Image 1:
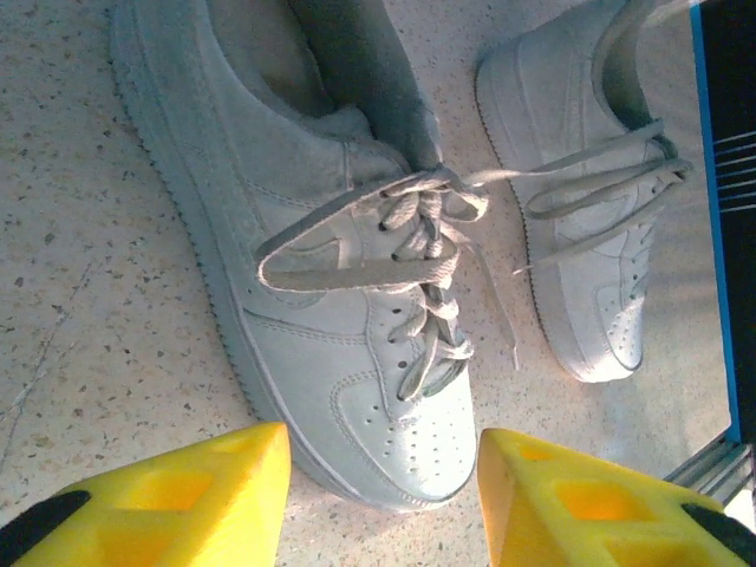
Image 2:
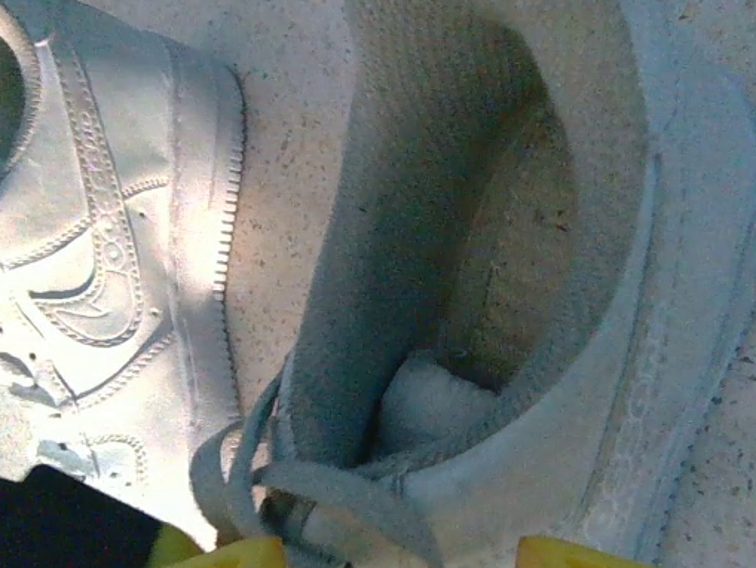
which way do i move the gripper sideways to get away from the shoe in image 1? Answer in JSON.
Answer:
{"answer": "left"}
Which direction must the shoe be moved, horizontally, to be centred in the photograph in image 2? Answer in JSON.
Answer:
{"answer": "right"}
